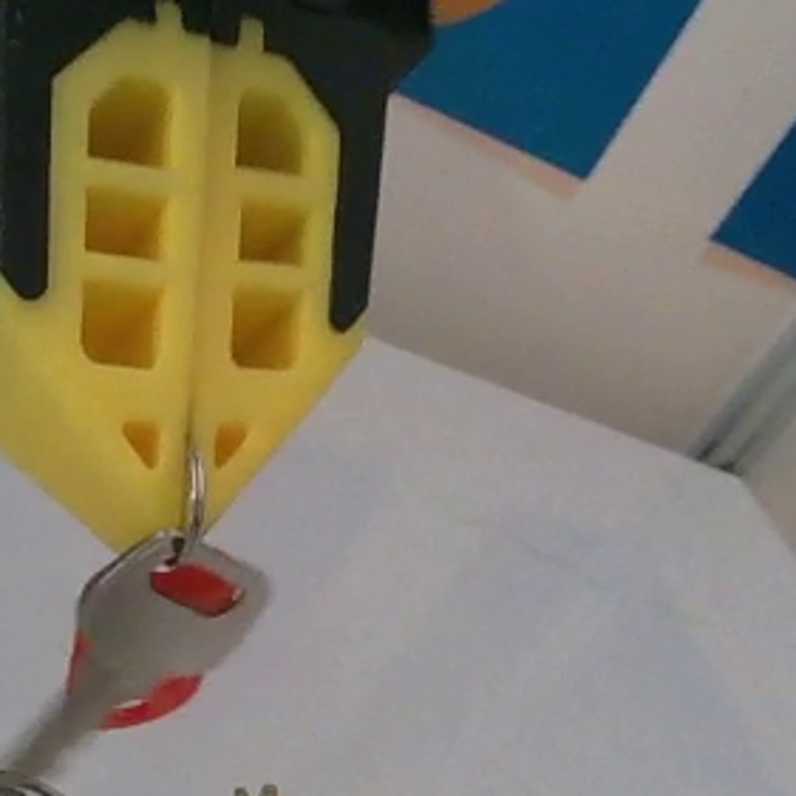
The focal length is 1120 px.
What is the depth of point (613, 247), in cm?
76.5
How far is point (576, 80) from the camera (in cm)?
68.5
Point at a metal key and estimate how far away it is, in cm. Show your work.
Position in the image: (145, 638)
Edges: (83, 594), (149, 693)
Span in the image = √((149 − 83)² + (693 − 594)²) = 119 px
True span ≈ 1.6 cm
Depth = focal length × true span / span in the image = 1120 × 1.6 / 119 = 15.1 cm
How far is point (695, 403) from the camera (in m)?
0.859
